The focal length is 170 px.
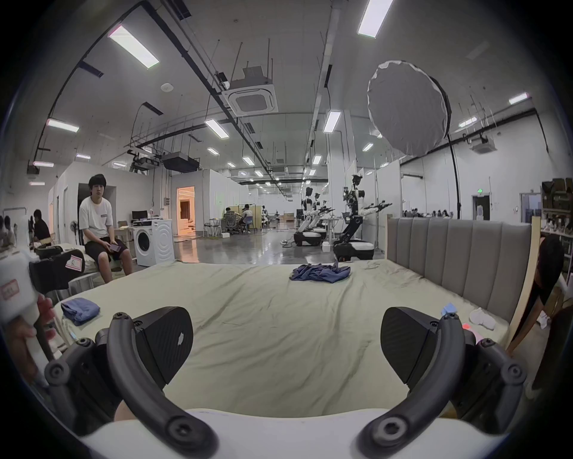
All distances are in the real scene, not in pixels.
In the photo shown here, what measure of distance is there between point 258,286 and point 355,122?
832.4 cm

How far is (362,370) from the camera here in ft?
0.962

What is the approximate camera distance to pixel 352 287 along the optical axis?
2.627ft

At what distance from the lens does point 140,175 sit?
18.571 feet

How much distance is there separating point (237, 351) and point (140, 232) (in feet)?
10.474

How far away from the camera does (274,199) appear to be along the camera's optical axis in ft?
27.210

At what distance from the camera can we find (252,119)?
6586 millimetres

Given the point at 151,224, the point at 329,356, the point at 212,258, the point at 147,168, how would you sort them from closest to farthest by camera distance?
the point at 329,356
the point at 151,224
the point at 212,258
the point at 147,168

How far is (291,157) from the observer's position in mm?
8489

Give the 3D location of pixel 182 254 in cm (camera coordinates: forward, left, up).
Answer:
(371.2, 261.8, -60.6)

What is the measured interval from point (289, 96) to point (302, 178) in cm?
420.4

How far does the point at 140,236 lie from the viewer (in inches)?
92.97

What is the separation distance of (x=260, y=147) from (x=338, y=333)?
948.4cm

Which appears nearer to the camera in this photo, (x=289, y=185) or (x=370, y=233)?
(x=370, y=233)

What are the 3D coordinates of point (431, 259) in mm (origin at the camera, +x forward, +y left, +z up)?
(715, -815, -164)

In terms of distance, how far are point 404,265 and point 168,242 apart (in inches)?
141.00

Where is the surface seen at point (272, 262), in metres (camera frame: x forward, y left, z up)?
(3.151, 0.261, -0.613)

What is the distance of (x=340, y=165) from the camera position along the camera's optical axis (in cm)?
621.7

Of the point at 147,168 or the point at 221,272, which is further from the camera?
the point at 147,168

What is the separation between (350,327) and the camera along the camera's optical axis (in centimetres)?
48.4

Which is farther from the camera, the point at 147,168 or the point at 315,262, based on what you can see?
the point at 147,168

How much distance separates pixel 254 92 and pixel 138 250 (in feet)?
12.346

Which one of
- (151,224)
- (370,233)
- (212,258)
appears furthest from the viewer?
(370,233)
